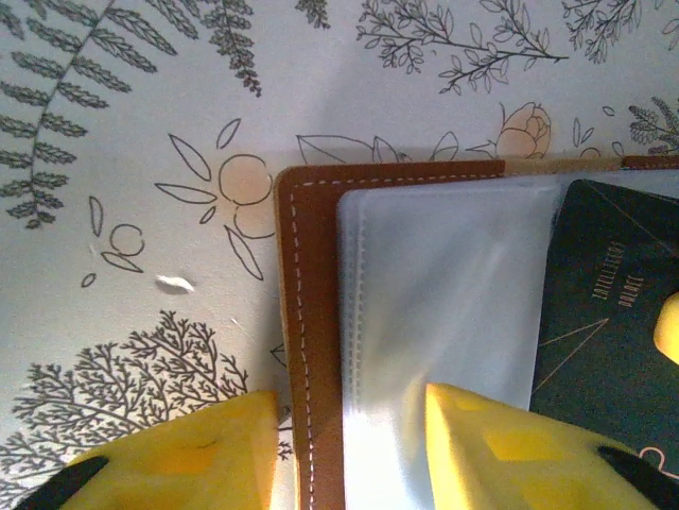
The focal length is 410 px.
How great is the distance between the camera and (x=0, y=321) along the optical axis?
0.071 meters

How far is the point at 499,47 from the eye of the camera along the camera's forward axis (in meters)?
0.099

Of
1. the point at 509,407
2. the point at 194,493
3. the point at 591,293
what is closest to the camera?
the point at 194,493

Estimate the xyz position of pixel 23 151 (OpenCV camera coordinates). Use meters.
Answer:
(-0.053, -0.017, 0.068)

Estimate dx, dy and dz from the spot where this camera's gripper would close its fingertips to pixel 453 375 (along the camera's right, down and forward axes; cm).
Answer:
(2.5, -0.5, 0.8)

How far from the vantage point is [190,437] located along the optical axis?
0.072m

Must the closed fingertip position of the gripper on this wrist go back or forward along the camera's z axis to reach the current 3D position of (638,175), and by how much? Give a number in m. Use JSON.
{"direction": "forward", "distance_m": 0.018}

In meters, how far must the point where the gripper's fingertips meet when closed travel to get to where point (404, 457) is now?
0.022

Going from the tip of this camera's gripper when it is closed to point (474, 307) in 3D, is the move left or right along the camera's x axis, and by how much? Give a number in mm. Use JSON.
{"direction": "right", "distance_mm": 30}

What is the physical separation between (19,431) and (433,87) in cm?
10.9

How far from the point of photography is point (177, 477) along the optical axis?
0.059 metres

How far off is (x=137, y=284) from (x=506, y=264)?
8.2cm

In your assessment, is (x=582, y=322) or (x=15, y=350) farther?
(x=582, y=322)

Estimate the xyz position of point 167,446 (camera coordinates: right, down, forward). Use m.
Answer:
(-0.030, 0.033, 0.071)

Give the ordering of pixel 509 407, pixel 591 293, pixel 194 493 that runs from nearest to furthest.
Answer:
pixel 194 493 → pixel 509 407 → pixel 591 293

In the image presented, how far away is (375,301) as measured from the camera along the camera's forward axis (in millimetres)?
88

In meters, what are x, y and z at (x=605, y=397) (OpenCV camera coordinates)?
(0.066, 0.036, 0.103)

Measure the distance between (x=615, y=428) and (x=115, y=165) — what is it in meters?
0.128

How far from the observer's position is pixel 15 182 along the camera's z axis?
0.068 meters

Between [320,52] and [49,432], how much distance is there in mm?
90

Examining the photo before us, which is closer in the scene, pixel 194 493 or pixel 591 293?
pixel 194 493

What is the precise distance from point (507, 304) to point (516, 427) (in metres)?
0.038

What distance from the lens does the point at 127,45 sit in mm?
70

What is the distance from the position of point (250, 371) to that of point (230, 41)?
0.066 m

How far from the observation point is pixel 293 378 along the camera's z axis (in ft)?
0.296

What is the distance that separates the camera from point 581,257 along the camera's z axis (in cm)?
10.0

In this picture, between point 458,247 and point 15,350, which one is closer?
point 15,350
